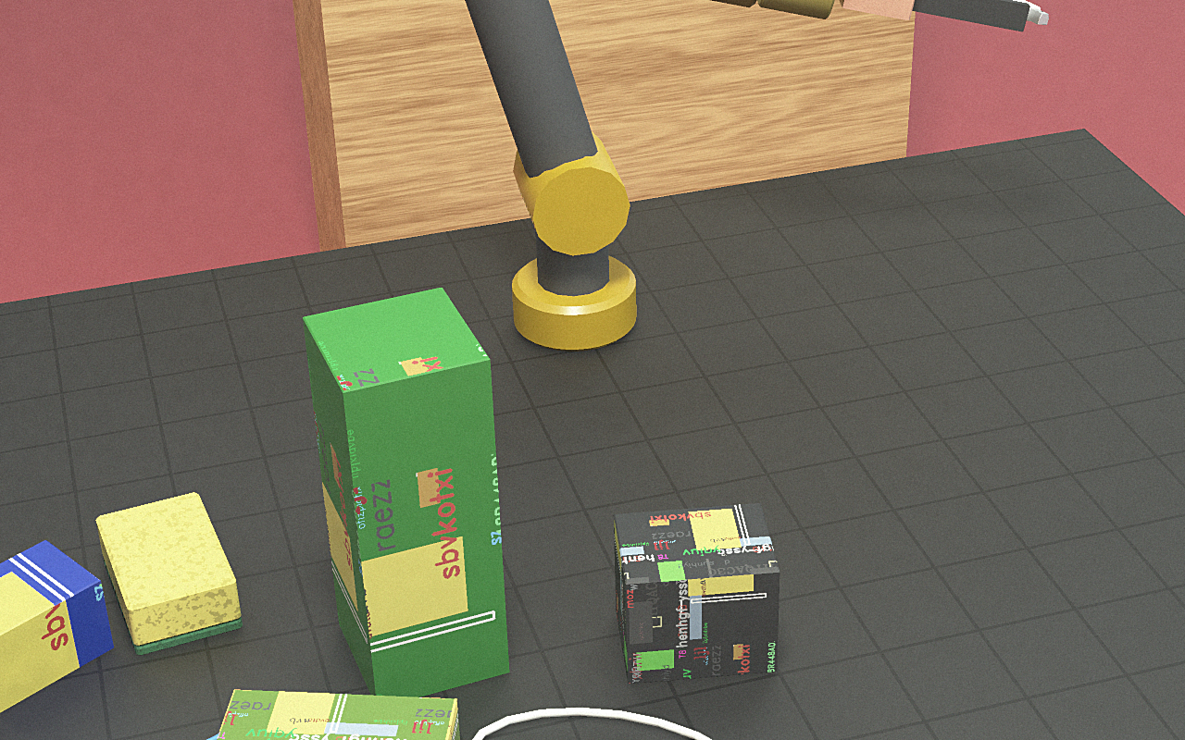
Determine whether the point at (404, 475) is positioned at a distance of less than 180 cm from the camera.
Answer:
yes
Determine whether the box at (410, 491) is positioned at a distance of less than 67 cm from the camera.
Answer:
no
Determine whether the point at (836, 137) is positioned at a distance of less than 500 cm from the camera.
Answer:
yes
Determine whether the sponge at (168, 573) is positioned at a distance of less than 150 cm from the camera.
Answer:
yes
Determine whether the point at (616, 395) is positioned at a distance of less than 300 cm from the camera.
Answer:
yes
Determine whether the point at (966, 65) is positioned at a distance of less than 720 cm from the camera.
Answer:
yes
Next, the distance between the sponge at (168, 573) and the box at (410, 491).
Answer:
Around 18.7 cm.
